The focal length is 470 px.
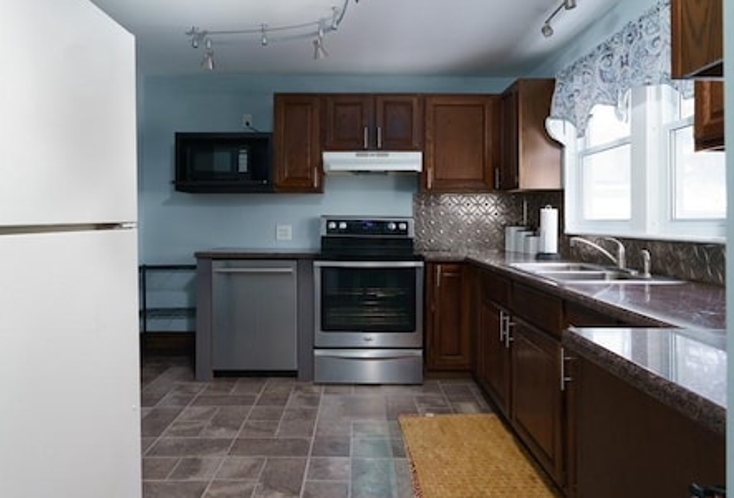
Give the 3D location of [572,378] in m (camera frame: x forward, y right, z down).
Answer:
(1.93, 0.79, 0.50)

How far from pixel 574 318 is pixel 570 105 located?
5.64 feet

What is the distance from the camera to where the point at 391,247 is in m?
3.82

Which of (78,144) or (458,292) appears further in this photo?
(458,292)

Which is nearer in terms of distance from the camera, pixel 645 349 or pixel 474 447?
pixel 645 349

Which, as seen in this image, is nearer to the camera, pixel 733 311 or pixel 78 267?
pixel 733 311

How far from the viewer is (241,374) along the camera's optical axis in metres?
3.60

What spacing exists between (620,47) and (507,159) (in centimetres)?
120

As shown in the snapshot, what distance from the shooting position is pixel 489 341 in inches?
124

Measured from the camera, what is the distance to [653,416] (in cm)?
93

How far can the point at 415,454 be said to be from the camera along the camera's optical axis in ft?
7.99

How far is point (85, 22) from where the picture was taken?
1.06 metres

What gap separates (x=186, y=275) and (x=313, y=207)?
1.30m

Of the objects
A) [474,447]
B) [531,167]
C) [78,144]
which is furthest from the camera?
[531,167]

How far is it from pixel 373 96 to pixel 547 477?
279 cm

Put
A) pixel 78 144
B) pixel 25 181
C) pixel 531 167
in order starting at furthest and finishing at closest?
pixel 531 167
pixel 78 144
pixel 25 181

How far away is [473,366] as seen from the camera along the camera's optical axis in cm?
356

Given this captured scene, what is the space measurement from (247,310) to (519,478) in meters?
2.11

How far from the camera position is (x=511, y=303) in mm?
2696

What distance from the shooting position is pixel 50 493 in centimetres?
97

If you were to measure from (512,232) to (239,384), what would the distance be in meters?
2.44

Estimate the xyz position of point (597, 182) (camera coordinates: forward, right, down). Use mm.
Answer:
(3232, 1498, -442)

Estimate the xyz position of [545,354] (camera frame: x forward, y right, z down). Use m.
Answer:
(2.19, 0.78, 0.47)
